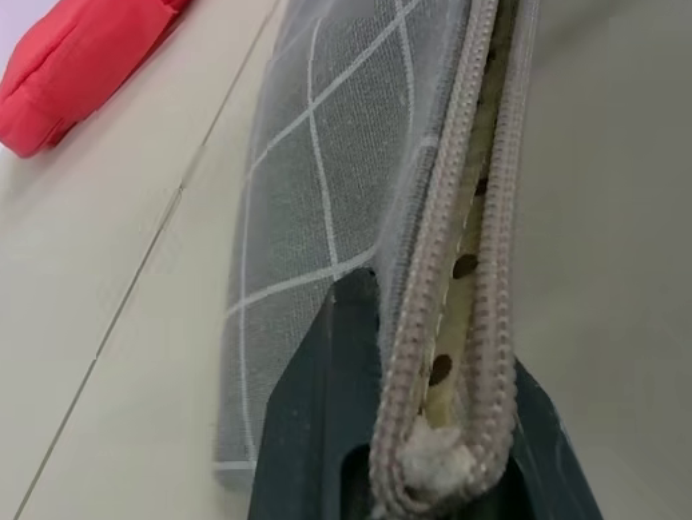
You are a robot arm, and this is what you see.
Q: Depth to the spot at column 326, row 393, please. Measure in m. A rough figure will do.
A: 0.06 m
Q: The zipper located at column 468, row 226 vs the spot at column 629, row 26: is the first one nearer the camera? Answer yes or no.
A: yes
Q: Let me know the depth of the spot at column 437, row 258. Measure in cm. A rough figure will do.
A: 7 cm
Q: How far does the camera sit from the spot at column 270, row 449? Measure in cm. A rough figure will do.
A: 6 cm
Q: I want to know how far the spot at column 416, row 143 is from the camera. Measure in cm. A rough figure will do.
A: 8 cm
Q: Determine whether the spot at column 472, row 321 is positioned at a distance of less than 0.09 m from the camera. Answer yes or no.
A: yes
